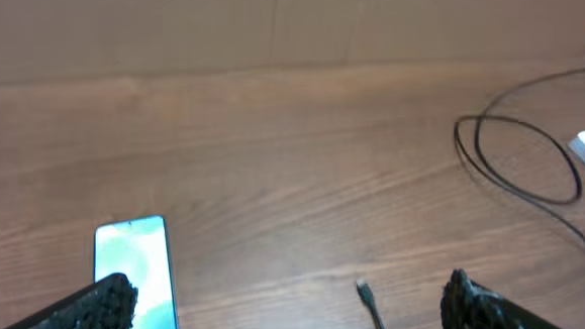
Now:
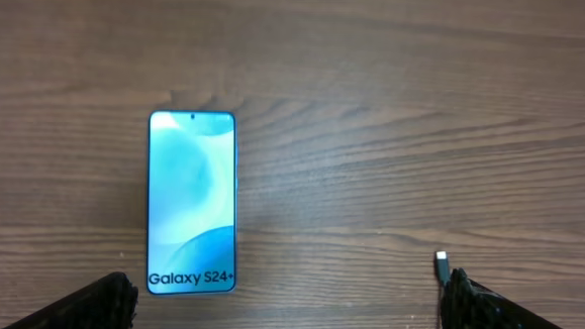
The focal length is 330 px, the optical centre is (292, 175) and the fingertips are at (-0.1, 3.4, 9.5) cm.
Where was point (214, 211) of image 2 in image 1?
[153, 291]
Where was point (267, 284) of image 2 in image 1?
out of view
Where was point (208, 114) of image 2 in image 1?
[142, 219]
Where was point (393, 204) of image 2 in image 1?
[306, 253]
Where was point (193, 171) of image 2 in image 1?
[132, 264]
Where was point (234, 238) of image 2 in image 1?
[174, 312]
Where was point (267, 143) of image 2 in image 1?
[193, 232]
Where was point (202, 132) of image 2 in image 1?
[138, 233]
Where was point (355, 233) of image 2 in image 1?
[280, 284]
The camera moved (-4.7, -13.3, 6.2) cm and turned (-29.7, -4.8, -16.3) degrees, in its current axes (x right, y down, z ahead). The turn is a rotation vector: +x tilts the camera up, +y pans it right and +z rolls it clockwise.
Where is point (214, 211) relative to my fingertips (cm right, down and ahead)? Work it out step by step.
Same point in image 1: (153, 291)
Lens distortion: small
Corrected for the turn = (153, 291) rotated by (29.7, 4.8, 16.3) degrees = (185, 78)
Parallax in y = 78 − 211 = -133 px
Pixels from centre = 78 − 175 = -97 px
Depth = (focal length × move down − pixels from centre × move ahead) ÷ parallax = (330 × (-13.3) − (-97) × 6.2) ÷ (-133) = (-4389 − (-601.4)) ÷ (-133) = -3787.6 ÷ (-133) = 28.5 cm
Right of the camera = (x − centre x) × depth ÷ focal length = (214 − 292) × 28.5 ÷ 330 = -6.7 cm
Down from the camera = (y − centre y) × depth ÷ focal length = (211 − 175) × 28.5 ÷ 330 = 3.1 cm
From the fingertips = (right, down, depth) − fingertips = (-6.7, 3.1, 28.5) − (-0.1, 3.4, 9.5) = (-6.6, -0.3, 19.0) cm
Between the fingers? no
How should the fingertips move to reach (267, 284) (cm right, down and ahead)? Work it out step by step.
Same point in image 1: out of view, so can't triangulate
Depth by eye ≈ 29.8 cm
Right of the camera = (x − centre x) × depth ÷ focal length = (267 − 292) × 29.8 ÷ 330 = -2.3 cm
Down from the camera = (y − centre y) × depth ÷ focal length = (284 − 175) × 29.8 ÷ 330 = 9.8 cm
From the fingertips = (right, down, depth) − fingertips = (-2.3, 9.8, 29.8) − (-0.1, 3.4, 9.5) = (-2.2, 6.4, 20.3) cm
Between the fingers? no
